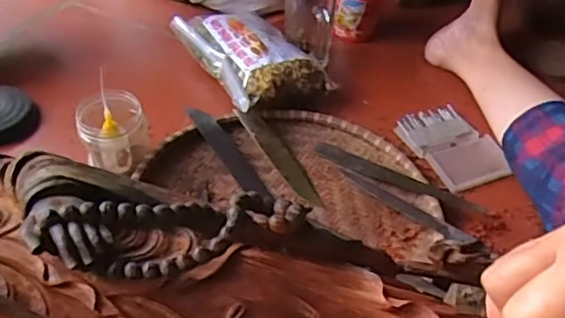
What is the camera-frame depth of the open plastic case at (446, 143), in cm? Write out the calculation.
Opposite edges: (396, 122), (512, 173)
Actual size across the line of sight ≈ 16.4 cm
Size in pixels = √((512 - 396)² + (173 - 122)²) = 127 px
Focal length ≈ 590 px
Depth = focal length × actual size / size in pixels = 590 × 16.4 / 127 = 76.2 cm
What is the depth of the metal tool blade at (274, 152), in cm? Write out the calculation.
Opposite edges: (246, 112), (321, 207)
Actual size across the line of sight ≈ 15.0 cm
Size in pixels = √((321 - 246)² + (207 - 112)²) = 121 px
Depth = focal length × actual size / size in pixels = 590 × 15.0 / 121 = 73.1 cm
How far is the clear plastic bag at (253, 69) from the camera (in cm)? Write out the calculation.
Opposite edges: (171, 19), (337, 87)
Actual size across the line of sight ≈ 25.6 cm
Size in pixels = √((337 - 171)² + (87 - 19)²) = 179 px
Depth = focal length × actual size / size in pixels = 590 × 25.6 / 179 = 84.4 cm
